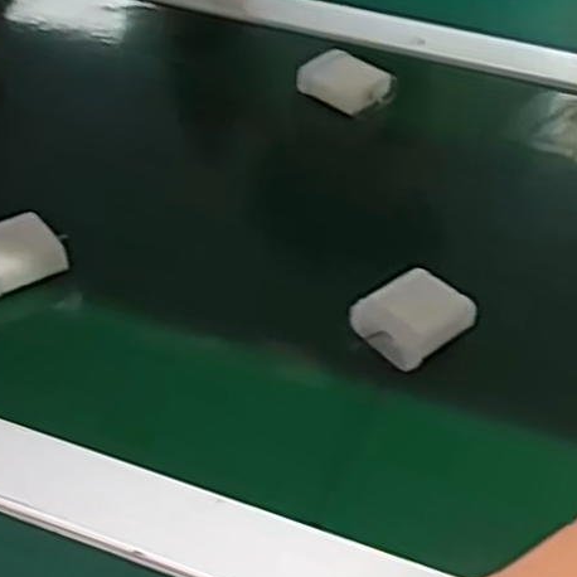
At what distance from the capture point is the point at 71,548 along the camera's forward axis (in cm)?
39.6

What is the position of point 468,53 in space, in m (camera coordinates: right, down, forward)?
(0.126, -0.164, 0.699)

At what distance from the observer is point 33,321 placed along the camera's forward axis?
54.7 centimetres

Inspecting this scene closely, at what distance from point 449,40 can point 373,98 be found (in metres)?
0.102

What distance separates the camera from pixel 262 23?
0.758 meters

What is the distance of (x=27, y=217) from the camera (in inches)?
19.96

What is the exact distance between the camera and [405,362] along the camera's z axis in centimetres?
46.5

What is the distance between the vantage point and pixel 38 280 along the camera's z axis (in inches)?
19.97

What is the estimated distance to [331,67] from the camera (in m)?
0.625

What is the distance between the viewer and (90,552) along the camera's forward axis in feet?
1.298

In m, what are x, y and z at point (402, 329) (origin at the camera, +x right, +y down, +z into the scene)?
(0.054, 0.020, 0.465)

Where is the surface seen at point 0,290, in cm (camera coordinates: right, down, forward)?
(-14.6, 0.1, 50.2)

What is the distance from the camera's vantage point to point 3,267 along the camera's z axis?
1.628 feet
